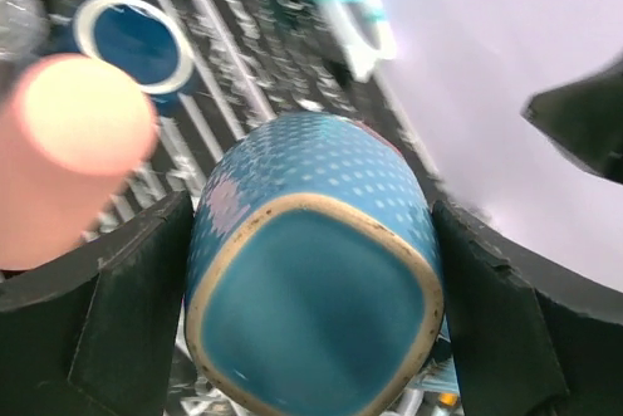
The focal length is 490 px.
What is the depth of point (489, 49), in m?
0.721
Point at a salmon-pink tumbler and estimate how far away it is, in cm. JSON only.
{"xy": [15, 199], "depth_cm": 22.6}
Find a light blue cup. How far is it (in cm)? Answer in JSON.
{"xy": [314, 299], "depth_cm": 10.1}
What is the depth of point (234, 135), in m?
0.486
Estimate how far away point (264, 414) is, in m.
0.105
